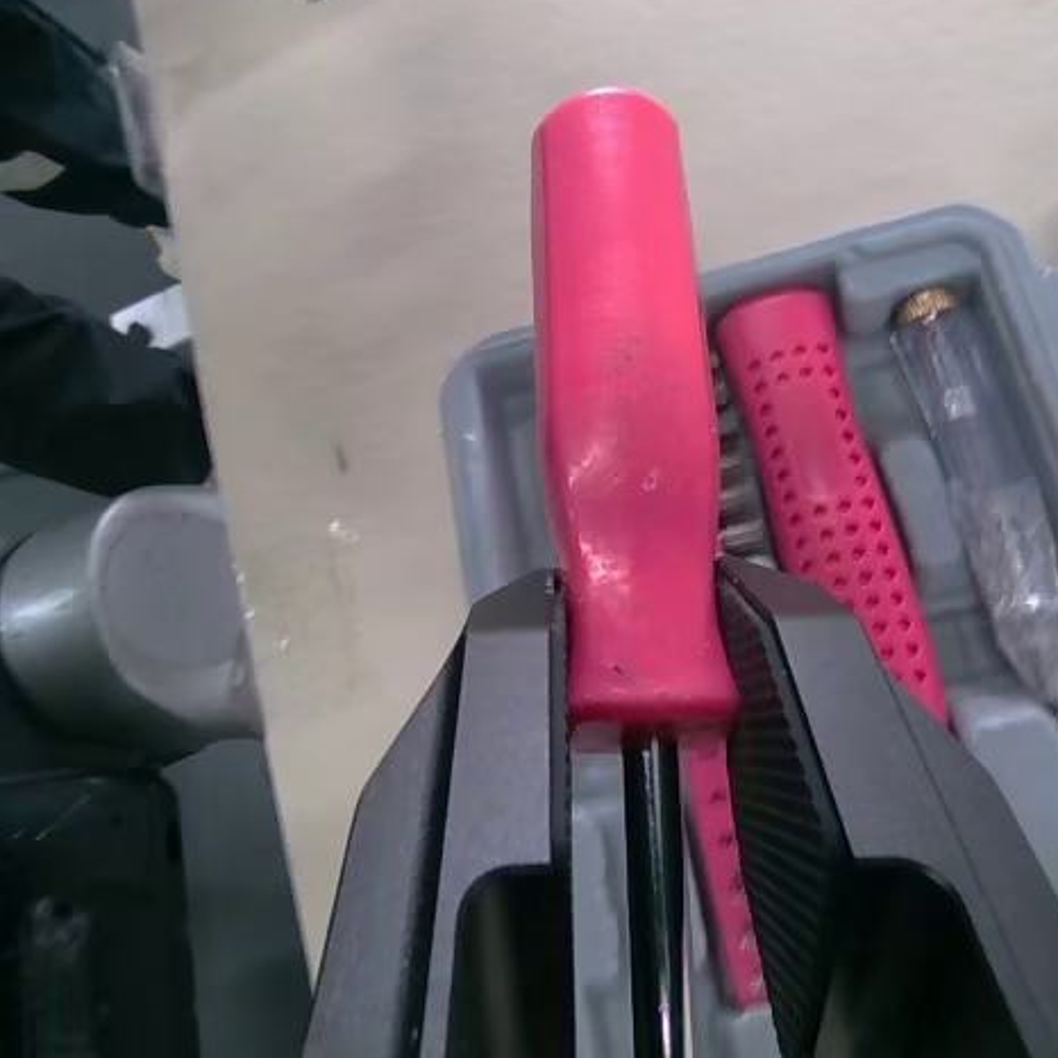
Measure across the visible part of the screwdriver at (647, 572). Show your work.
Real size ≈ 1.6 cm
Edges: (562, 579), (714, 567)
Apparent size = √((714 - 562)² + (579 - 567)²) = 152 px
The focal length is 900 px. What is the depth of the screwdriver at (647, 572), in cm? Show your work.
Distance = focal length × real size / apparent size = 900 × 1.6 / 152 = 9.5 cm
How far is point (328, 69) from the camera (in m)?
0.252
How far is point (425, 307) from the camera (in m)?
0.222
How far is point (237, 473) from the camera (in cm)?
22.3
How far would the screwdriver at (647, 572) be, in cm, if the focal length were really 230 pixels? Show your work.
Distance = focal length × real size / apparent size = 230 × 1.6 / 152 = 2.4 cm
